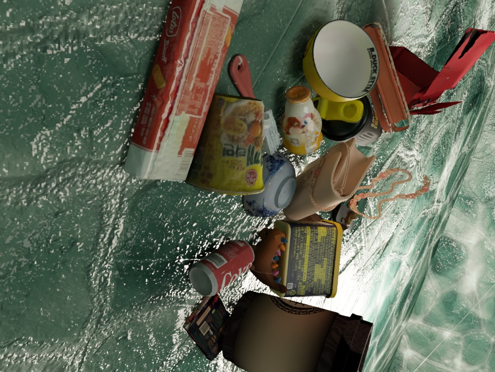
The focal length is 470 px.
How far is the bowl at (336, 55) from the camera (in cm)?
71.0
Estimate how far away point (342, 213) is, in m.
1.042
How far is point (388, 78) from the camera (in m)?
0.763
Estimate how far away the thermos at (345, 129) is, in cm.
83.7
